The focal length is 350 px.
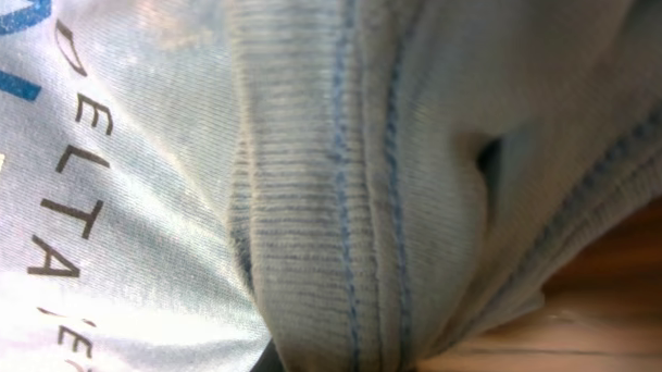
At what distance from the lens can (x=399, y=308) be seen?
0.072 metres

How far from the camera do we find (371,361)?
0.072 meters

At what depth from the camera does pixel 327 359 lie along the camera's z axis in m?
0.071

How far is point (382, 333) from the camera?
7.1cm

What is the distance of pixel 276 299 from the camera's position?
2.93 inches

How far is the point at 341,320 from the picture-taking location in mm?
72

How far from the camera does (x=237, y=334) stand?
0.126 m
